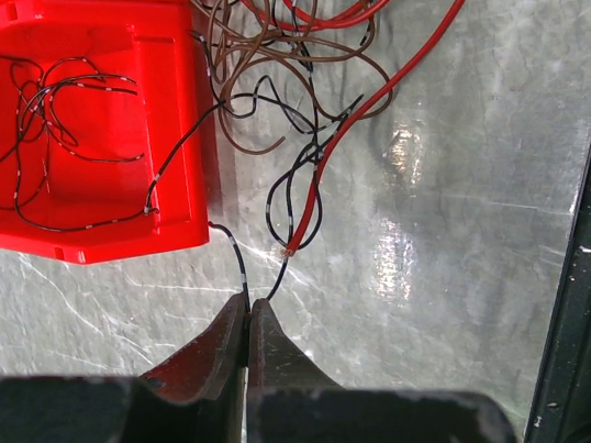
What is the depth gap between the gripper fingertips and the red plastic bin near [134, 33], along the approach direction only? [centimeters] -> 12.3
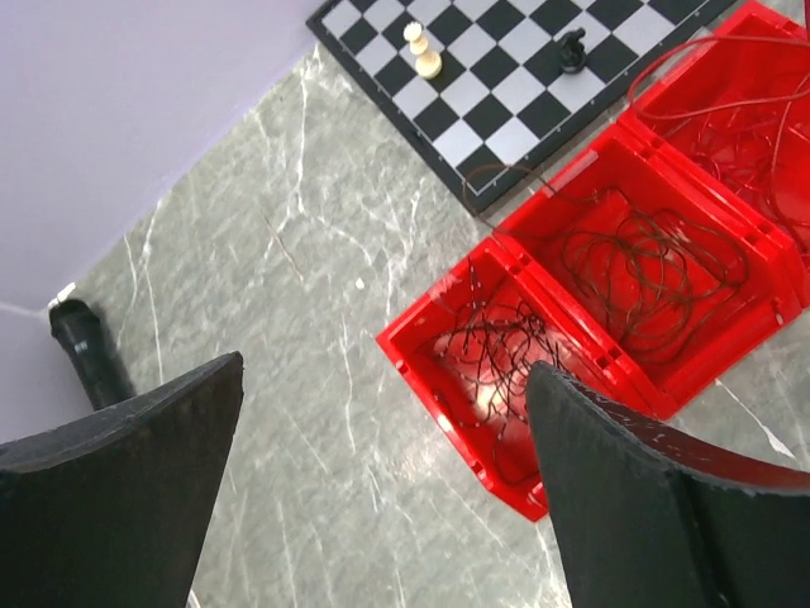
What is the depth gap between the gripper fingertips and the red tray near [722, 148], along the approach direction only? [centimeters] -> 27.1
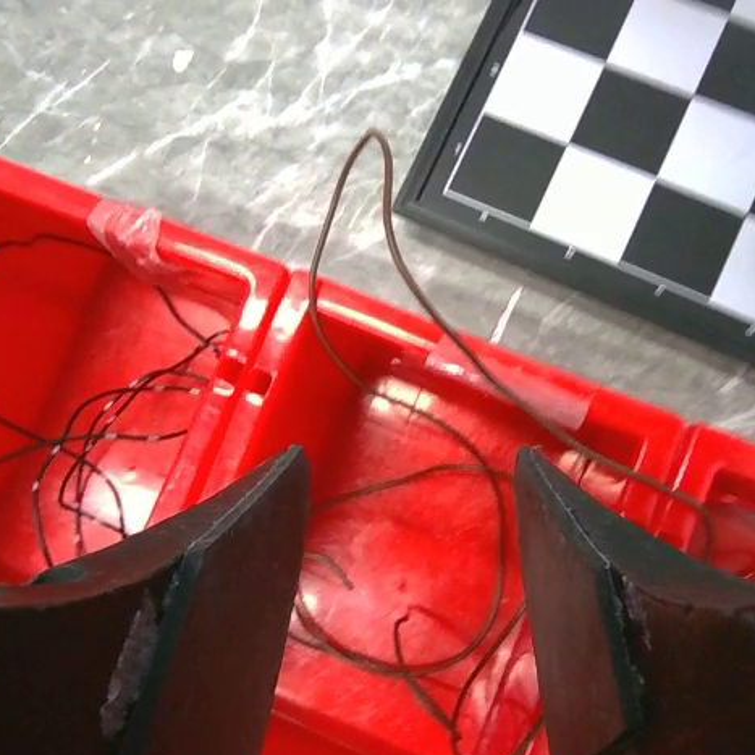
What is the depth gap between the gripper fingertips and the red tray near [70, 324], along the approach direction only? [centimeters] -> 10.8
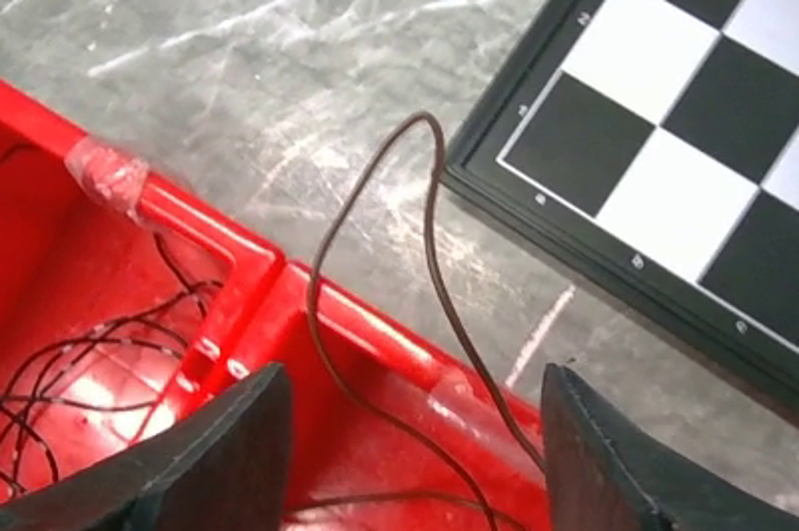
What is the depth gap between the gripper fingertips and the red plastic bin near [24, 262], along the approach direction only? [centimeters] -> 10.4
